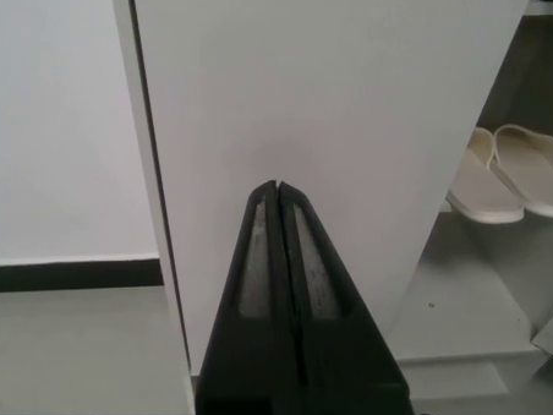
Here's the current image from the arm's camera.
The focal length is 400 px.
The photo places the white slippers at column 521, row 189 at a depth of 0.51 meters.
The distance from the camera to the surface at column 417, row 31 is 0.29 meters.
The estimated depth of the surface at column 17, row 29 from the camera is 0.52 meters.
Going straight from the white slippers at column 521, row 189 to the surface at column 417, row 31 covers 0.32 meters.
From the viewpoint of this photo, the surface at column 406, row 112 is 0.33 meters away.
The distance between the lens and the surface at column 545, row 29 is 0.63 meters.
